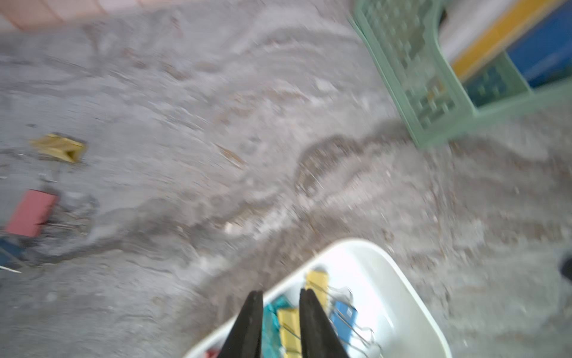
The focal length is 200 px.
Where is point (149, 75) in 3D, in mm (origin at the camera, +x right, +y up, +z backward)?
(-203, 155, -309)

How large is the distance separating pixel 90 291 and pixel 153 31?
36.5 centimetres

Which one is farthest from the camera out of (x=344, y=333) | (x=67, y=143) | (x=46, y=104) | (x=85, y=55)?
(x=85, y=55)

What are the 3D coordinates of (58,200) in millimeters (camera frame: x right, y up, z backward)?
(-287, -20, -258)

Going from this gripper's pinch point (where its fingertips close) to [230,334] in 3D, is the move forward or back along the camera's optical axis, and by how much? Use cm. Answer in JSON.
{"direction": "back", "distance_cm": 2.8}

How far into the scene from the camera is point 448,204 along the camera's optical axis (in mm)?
291

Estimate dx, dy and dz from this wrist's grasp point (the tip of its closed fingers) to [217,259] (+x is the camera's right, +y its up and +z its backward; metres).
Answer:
(-0.080, -0.040, -0.158)

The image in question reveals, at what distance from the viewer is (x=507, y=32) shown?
21.1 centimetres

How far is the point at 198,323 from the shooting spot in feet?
0.773

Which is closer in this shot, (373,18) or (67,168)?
(67,168)

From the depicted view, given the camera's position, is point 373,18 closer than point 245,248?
No

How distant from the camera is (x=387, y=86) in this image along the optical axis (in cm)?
32.2

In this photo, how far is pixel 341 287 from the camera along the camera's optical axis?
0.828 ft

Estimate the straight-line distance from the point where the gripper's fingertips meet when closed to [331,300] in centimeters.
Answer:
18.6

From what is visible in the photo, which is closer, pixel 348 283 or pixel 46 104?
pixel 348 283

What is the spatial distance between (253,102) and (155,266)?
24.8 cm

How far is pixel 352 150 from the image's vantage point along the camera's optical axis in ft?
0.988

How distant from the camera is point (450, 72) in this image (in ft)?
0.765

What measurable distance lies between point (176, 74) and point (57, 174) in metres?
0.204

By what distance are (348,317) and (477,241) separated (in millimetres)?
214

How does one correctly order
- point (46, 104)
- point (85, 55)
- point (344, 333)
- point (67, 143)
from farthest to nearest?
point (85, 55)
point (46, 104)
point (67, 143)
point (344, 333)

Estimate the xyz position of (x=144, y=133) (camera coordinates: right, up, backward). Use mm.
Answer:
(-195, 67, -287)

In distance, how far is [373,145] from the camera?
30.5cm

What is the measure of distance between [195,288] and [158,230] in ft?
0.272

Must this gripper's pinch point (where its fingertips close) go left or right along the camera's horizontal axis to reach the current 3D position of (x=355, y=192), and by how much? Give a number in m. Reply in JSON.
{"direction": "right", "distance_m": 0.106}

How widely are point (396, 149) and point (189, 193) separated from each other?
1.012ft

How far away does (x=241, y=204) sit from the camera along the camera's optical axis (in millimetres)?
272
